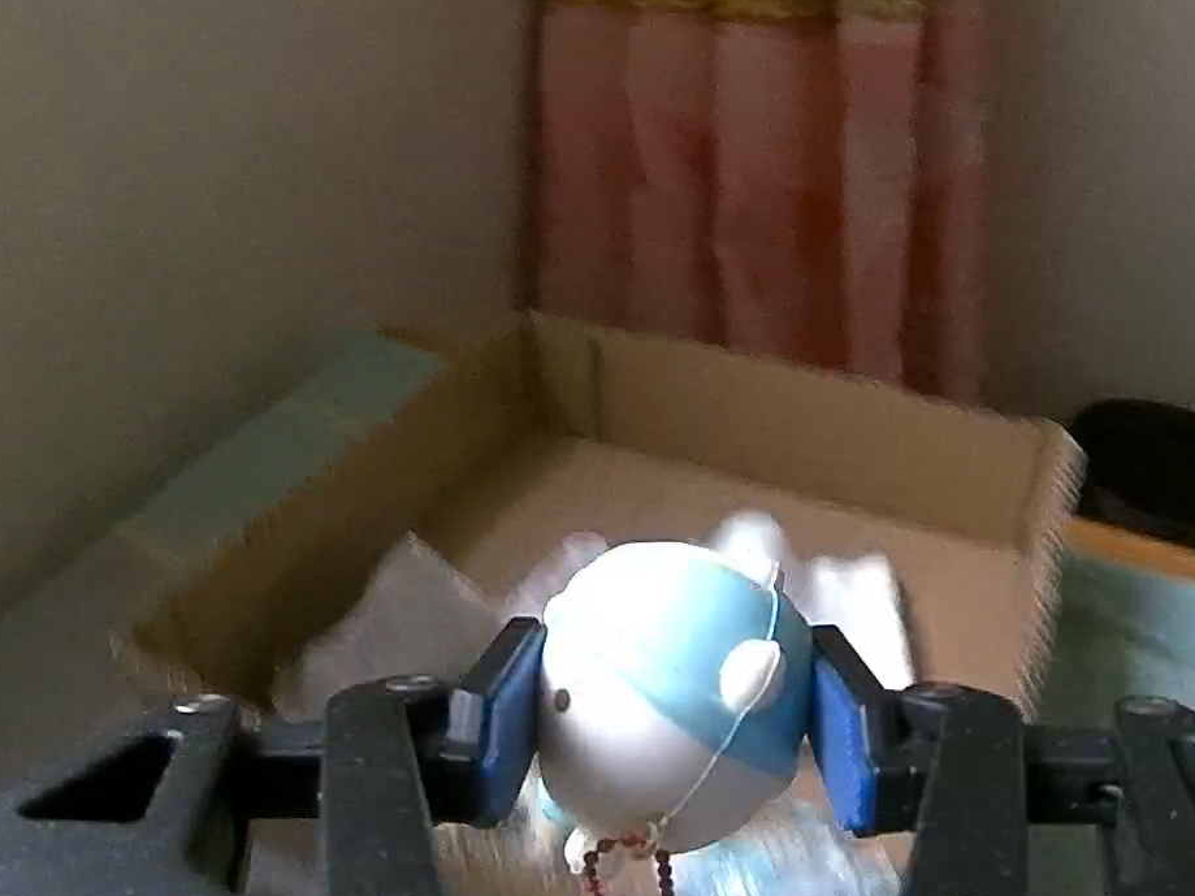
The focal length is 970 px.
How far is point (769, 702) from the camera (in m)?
0.119
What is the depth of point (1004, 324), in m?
1.099
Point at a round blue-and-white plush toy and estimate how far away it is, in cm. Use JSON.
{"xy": [665, 687], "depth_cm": 11.7}
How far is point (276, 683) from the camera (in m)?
0.324
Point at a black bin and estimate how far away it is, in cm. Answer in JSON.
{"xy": [1165, 459], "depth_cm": 104.4}
